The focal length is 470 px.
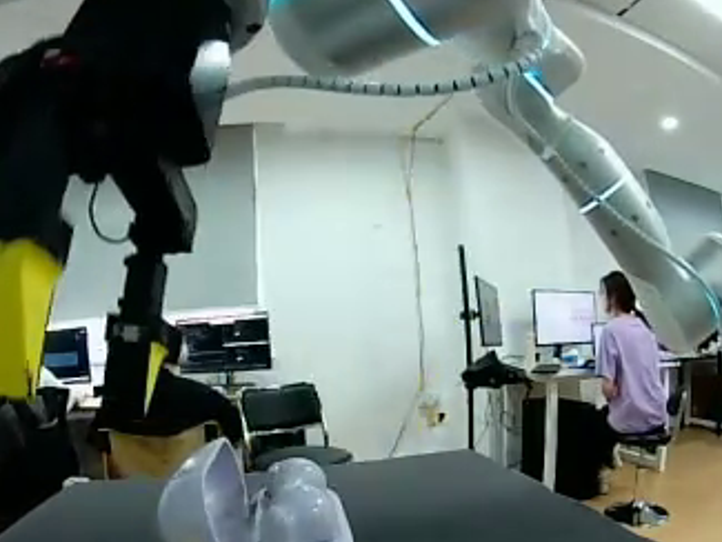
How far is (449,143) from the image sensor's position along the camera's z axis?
341.2 centimetres

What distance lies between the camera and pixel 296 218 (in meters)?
3.078

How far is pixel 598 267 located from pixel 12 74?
383.9 cm

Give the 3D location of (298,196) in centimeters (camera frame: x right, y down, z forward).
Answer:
(-40.3, -50.7, 311.1)

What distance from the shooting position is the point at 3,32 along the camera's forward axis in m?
1.504

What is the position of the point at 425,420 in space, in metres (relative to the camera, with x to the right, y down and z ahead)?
(0.446, 0.983, 2.999)

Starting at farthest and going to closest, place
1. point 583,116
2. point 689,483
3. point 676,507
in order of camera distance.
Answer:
point 583,116 → point 689,483 → point 676,507

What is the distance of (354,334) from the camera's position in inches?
118.59

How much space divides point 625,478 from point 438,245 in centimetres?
196.4

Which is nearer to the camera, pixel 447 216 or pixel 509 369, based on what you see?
pixel 509 369

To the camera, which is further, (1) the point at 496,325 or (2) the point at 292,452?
(1) the point at 496,325

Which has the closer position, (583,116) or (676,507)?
(676,507)

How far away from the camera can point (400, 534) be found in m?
0.409

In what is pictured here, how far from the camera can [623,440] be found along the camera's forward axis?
6.293ft

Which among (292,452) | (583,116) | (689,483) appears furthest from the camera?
(583,116)

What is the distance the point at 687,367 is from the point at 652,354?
221.6 cm

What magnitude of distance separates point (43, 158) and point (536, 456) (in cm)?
275.9

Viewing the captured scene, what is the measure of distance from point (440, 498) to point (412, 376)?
2.584m

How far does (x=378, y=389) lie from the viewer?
2.978m

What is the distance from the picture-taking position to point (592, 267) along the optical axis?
339.0 cm

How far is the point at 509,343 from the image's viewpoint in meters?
3.094

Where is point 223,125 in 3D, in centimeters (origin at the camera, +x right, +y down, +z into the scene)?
(-91.1, -105.0, 307.3)

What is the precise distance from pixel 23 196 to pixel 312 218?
3033 mm
